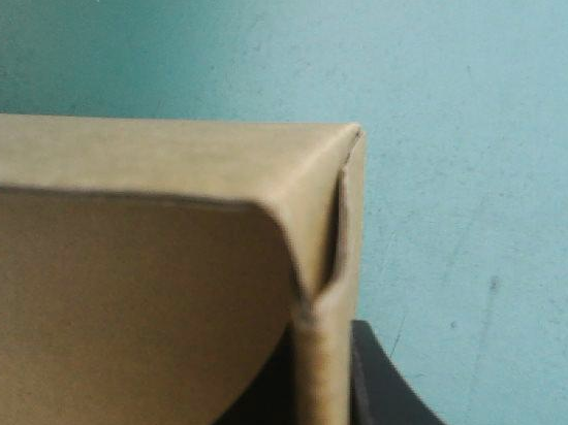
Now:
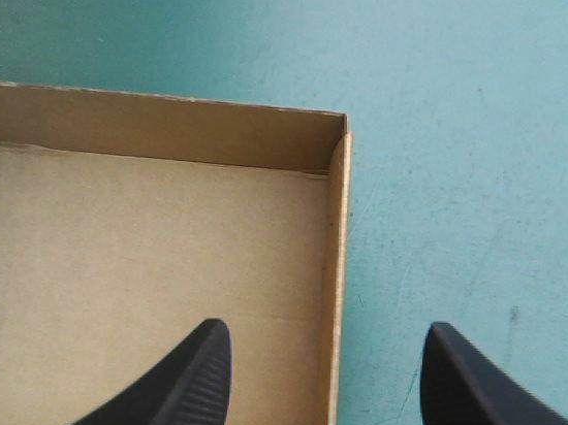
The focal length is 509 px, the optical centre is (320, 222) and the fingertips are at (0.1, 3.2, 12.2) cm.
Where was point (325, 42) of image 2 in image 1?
[321, 15]
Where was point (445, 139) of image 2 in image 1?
[434, 113]
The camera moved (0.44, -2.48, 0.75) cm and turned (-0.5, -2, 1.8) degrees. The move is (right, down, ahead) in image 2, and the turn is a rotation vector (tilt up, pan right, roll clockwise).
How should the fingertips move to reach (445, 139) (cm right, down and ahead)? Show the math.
In image 1: (434, 113)
Lens distortion: small
Corrected for the turn = (434, 113) rotated by (0.5, 2, -1.8) degrees = (449, 104)
Parallax in y = 104 - 139 = -35 px
Pixels from centre = 104 - 222 = -118 px
Depth = (focal length * move down - pixels from centre * move ahead) / parallax = (509 * (-2.48) - (-118) * 0.75) / (-35) = (-1262.32 - (-88.5)) / (-35) = -1173.82 / (-35) = 33.5 cm
Right of the camera = (x - centre x) * depth / focal length = (445 - 320) * 33.5 / 509 = 8.2 cm
Down from the camera = (y - centre y) * depth / focal length = (139 - 222) * 33.5 / 509 = -5.5 cm
Offset = (right, down, depth) - fingertips = (8.2, -5.5, 33.5) - (0.1, 3.2, 12.2) = (8.1, -8.7, 21.3) cm
Is that point where the fingertips would close? no
